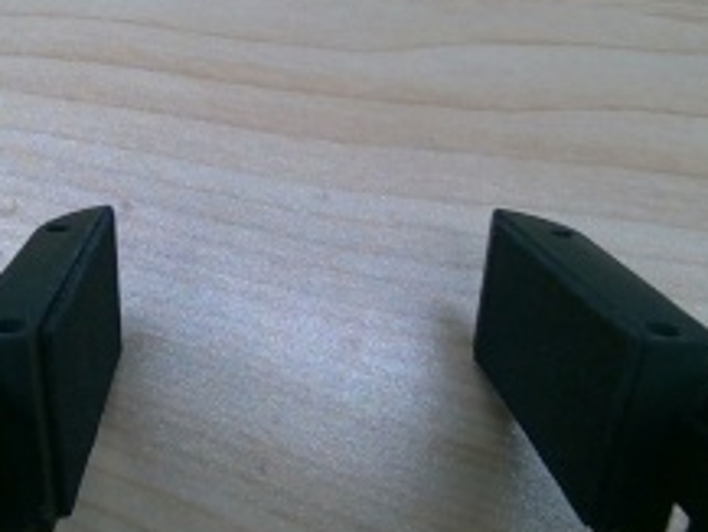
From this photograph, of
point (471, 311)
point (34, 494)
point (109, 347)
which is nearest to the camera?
point (34, 494)

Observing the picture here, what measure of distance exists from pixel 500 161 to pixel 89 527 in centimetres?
8.9

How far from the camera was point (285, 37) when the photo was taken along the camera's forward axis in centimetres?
13.6

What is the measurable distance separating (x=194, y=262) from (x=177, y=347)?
15 mm

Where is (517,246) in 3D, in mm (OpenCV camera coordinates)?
(19, -2, 88)

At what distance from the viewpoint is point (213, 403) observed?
103mm

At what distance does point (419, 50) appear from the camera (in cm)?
13.9

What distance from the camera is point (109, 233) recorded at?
8.7 cm

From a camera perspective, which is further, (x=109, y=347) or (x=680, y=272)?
(x=680, y=272)

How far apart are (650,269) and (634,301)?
52mm

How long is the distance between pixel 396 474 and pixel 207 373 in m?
0.03

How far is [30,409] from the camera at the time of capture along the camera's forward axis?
0.205 ft

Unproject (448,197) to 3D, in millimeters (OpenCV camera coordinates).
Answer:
(16, -12, 125)

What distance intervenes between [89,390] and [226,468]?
0.096ft

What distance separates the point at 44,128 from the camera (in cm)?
12.0

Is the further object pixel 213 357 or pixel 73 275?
pixel 213 357

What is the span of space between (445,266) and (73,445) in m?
0.07

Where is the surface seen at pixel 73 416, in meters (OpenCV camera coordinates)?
(-0.029, 0.016, 0.070)

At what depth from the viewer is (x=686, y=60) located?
14.6 cm

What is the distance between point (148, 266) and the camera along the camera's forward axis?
0.11 m

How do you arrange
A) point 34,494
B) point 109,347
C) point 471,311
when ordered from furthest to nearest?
point 471,311
point 109,347
point 34,494

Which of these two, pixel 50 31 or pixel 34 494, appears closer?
pixel 34 494

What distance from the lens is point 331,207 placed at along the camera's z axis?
12.1 centimetres
